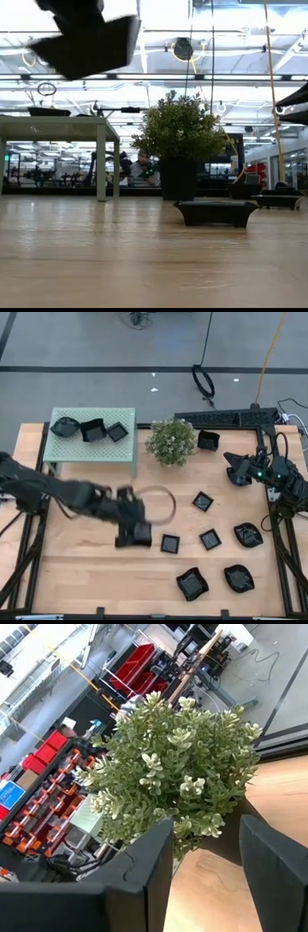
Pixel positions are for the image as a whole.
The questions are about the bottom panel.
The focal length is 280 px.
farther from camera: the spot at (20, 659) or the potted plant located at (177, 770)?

spot at (20, 659)

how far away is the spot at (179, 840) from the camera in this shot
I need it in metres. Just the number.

0.256

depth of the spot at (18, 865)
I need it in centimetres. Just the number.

67.1

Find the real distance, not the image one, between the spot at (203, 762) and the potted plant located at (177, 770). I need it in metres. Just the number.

0.026

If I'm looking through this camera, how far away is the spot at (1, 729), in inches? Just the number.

143.4

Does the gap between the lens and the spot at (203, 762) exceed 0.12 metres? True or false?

True.

